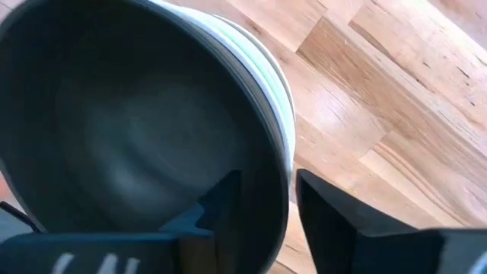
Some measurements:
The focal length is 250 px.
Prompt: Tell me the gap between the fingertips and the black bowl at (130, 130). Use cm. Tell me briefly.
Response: My estimate: 9.3 cm.

